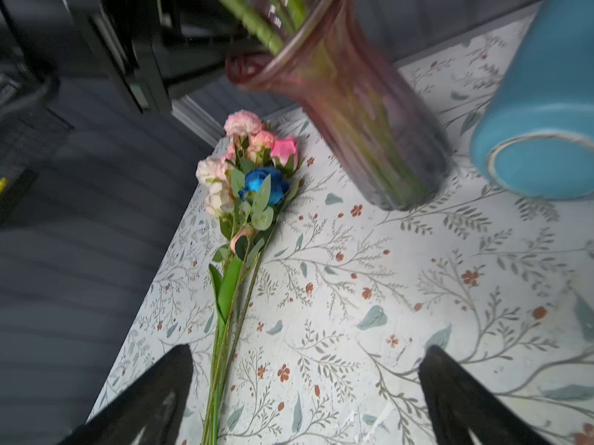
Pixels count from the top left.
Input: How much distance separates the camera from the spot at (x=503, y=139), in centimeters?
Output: 16.6 centimeters.
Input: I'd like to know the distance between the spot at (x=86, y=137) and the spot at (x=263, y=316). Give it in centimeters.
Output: About 57.1 centimeters apart.
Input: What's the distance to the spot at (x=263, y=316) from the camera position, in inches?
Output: It's 13.7 inches away.
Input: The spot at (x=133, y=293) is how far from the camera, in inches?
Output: The spot at (x=133, y=293) sits about 25.4 inches away.
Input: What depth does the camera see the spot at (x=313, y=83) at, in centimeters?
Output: I'd say 16.3 centimeters.
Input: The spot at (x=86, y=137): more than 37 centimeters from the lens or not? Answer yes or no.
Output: yes
